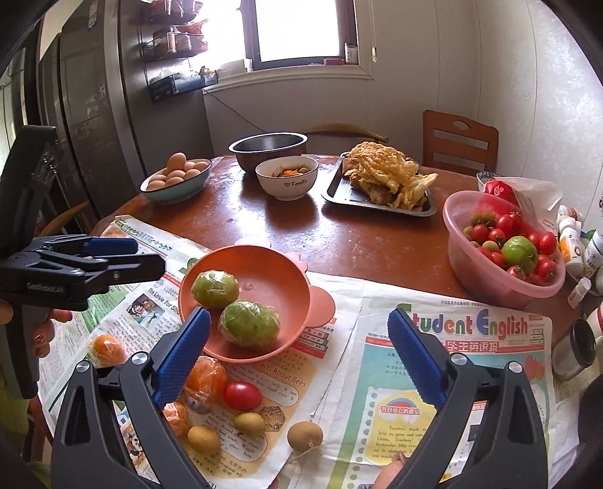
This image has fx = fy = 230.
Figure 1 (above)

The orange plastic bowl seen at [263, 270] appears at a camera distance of 273 mm.
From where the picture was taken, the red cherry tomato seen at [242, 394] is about 149 mm away.
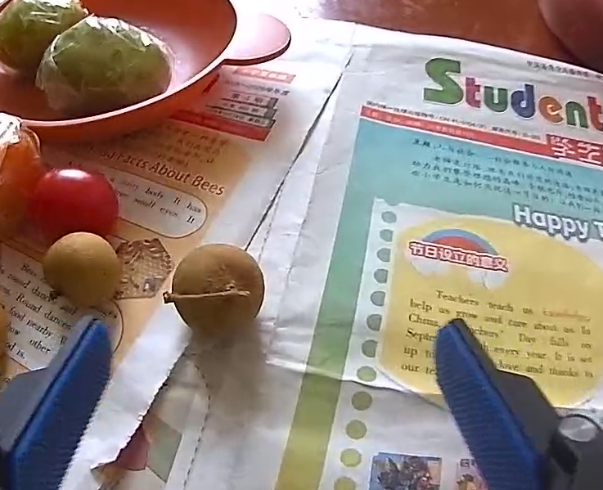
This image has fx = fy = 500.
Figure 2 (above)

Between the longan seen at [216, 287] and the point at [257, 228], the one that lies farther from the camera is the point at [257, 228].
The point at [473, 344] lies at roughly 101 mm from the camera.
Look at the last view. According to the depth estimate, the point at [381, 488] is 123 mm from the camera.
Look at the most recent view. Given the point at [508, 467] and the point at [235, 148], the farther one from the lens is the point at [235, 148].
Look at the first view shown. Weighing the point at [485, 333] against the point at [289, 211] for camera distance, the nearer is the point at [485, 333].
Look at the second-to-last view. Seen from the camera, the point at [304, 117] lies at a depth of 1077 mm.
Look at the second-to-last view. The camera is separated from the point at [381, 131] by 1040 mm.
